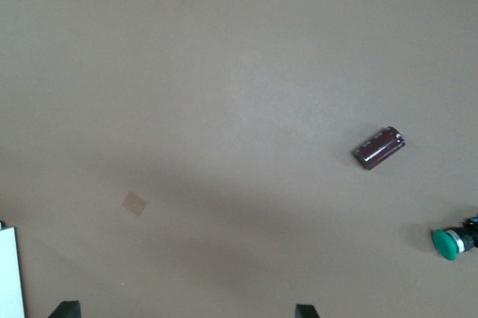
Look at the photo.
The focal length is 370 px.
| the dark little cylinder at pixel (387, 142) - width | 3.0 cm. |
